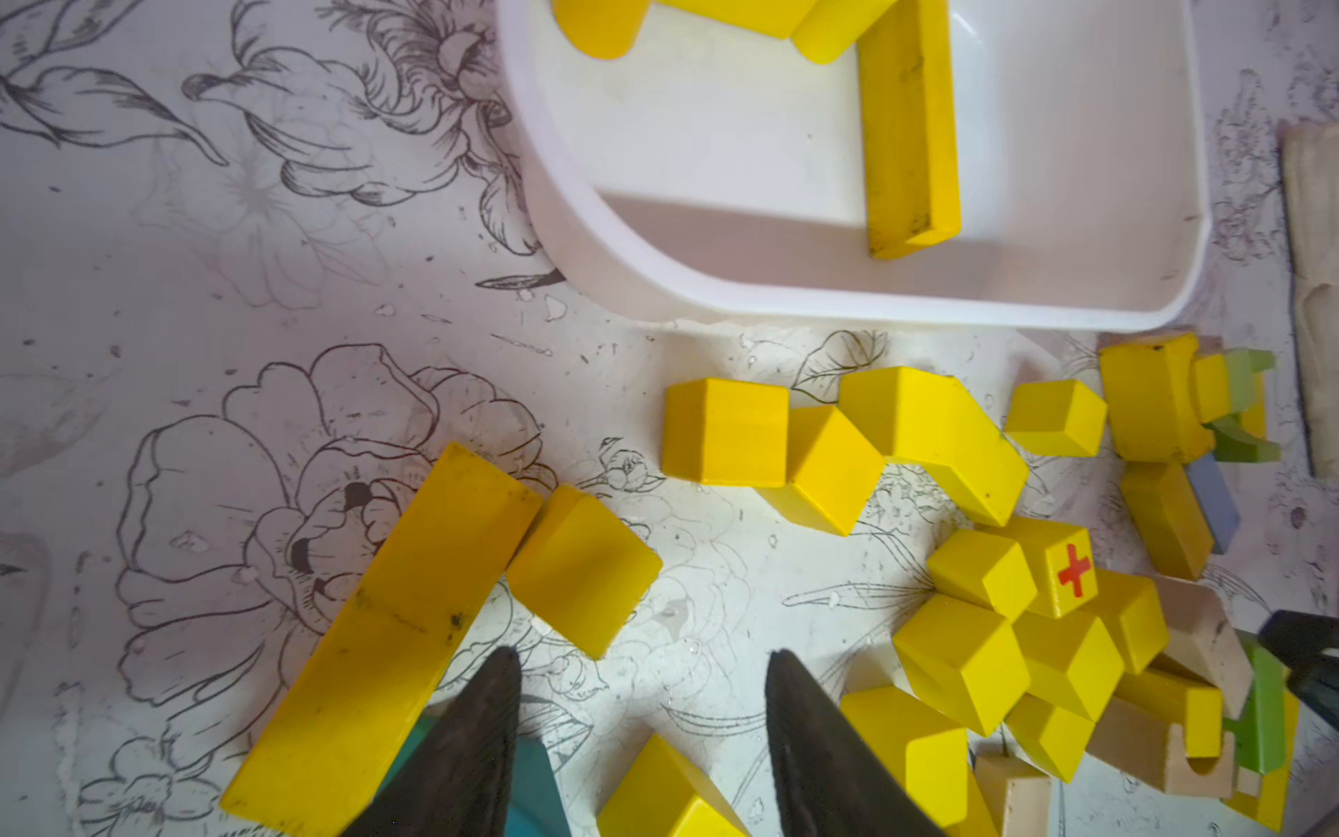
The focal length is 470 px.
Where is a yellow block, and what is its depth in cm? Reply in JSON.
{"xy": [323, 754], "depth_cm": 11.2}
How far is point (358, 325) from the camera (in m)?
0.132
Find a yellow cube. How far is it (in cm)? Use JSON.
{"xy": [834, 463], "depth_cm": 15.1}
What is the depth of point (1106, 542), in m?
0.249
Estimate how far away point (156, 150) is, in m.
0.118
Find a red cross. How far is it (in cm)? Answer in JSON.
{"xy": [1071, 577], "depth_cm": 19.2}
